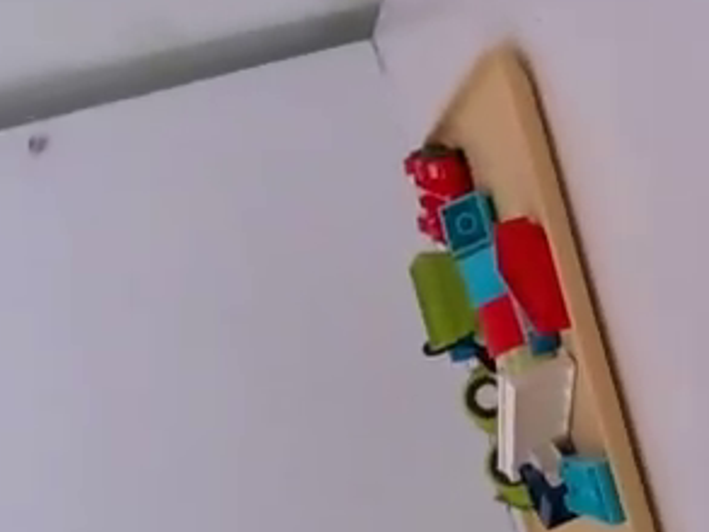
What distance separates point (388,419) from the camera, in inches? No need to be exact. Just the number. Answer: 33
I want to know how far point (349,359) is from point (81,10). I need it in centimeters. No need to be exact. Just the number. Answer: 35
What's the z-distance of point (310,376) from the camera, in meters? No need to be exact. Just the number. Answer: 0.83
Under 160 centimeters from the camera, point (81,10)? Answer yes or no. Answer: yes
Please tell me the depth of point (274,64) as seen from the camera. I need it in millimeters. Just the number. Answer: 863
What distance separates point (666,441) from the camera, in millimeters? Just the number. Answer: 423
